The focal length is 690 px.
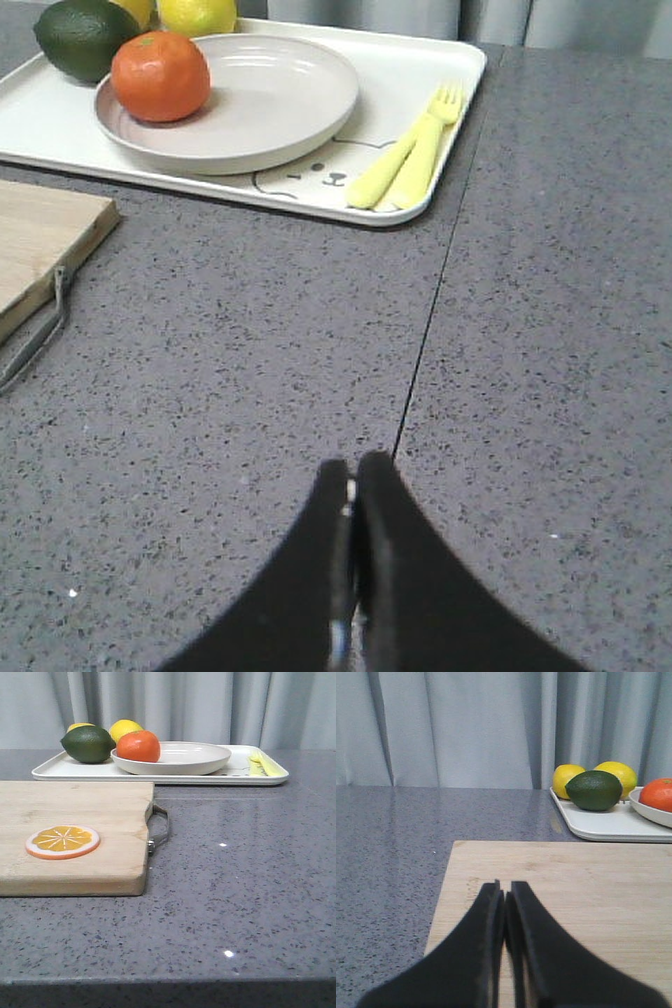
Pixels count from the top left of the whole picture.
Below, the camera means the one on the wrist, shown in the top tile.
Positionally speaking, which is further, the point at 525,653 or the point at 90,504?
the point at 90,504

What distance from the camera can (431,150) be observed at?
48.3cm

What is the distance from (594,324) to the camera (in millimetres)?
380

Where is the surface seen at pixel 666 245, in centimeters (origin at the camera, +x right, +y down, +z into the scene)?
(20.5, -5.6, 42.5)

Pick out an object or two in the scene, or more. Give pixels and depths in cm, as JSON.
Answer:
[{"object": "yellow fork", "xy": [420, 151], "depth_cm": 48.1}]

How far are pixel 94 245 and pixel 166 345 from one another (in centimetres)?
10.1

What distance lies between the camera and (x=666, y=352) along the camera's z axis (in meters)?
0.36

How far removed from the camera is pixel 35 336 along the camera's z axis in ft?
1.22

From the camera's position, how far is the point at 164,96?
505mm

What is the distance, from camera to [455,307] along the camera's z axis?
1.289 ft

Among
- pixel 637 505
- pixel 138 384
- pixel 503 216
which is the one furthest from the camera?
pixel 503 216

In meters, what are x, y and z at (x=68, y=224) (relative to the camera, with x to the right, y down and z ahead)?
(-0.165, -0.069, 0.431)

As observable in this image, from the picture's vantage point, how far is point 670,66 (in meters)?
0.59

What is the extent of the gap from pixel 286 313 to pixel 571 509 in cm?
18.3

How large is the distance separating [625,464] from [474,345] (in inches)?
3.79

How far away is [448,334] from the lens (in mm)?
379

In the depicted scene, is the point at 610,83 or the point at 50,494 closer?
the point at 50,494

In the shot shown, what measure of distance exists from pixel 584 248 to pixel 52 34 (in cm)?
44.5
